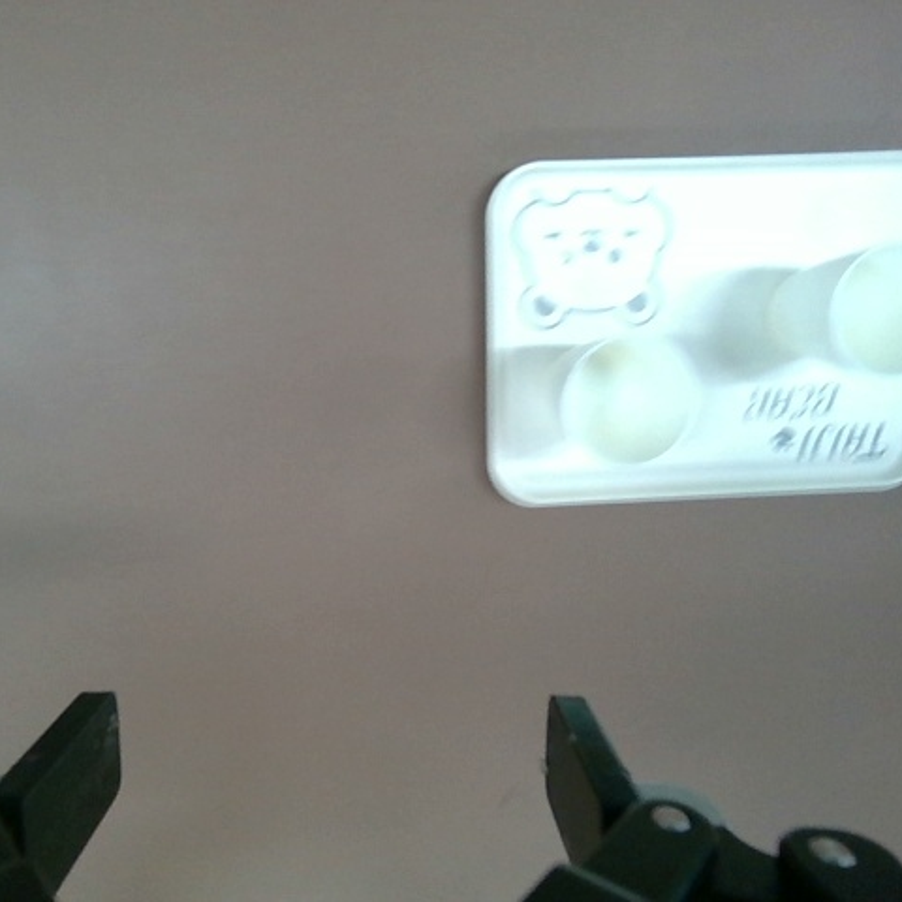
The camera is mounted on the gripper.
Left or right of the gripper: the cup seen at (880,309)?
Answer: Right
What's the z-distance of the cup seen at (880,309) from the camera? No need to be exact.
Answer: 0.41 m
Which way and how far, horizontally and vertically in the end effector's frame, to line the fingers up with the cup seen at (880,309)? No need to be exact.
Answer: 0.29 m right / 0.13 m up
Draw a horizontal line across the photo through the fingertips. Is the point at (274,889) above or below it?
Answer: Below
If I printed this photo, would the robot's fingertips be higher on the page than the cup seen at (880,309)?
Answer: No
